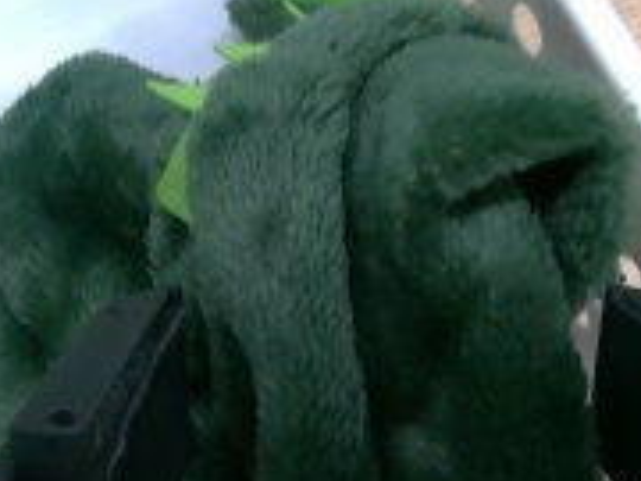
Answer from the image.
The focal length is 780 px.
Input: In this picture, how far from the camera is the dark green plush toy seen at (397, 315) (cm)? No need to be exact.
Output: approx. 9 centimetres
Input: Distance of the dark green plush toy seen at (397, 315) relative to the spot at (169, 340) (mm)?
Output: approx. 26 millimetres
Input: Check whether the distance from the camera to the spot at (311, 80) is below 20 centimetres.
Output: yes
